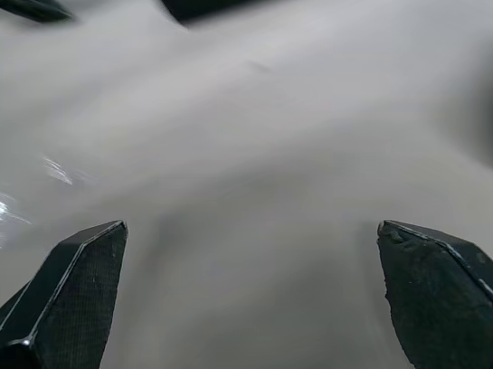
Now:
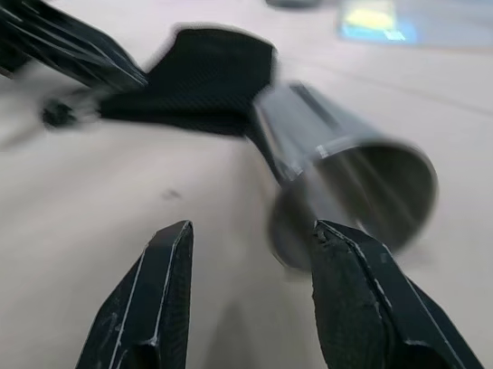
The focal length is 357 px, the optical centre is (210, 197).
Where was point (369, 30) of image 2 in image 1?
out of view
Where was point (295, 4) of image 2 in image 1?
out of view
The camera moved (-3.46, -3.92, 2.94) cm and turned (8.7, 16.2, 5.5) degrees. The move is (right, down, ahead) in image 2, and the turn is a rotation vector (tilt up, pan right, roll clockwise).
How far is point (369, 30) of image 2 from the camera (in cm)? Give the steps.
In image 1: out of view, so can't triangulate
Depth by eye ≈ 35.6 cm
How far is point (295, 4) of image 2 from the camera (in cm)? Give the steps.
In image 1: out of view, so can't triangulate
Depth by eye ≈ 44.8 cm
